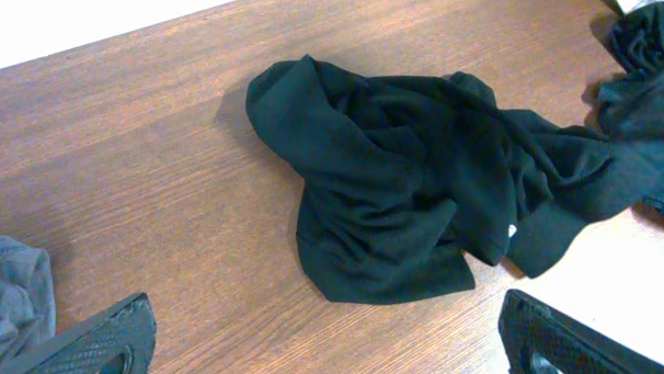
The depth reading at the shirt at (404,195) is 12.7 inches.
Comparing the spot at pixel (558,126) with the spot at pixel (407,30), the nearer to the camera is the spot at pixel (558,126).
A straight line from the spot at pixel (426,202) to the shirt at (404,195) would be 1.1 inches long.
